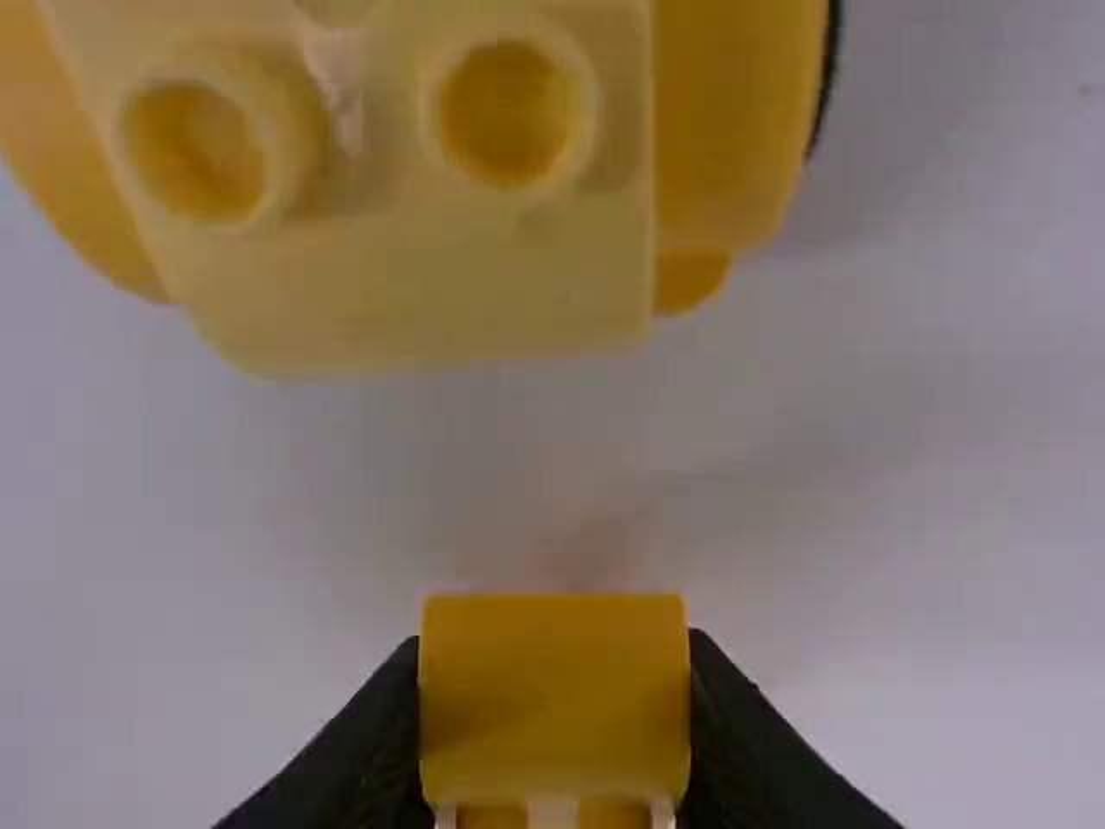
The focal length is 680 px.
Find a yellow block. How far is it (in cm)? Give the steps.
Position in the image: (555, 665)
Edge pixels: (420, 711), (689, 711)
Apparent size = 689 − 420 = 269 px
True size ≈ 3.1 cm
Distance = focal length × true size / apparent size = 680 × 3.1 / 269 = 7.8 cm
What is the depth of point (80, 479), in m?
0.101
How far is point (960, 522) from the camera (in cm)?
10.9
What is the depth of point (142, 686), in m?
0.133
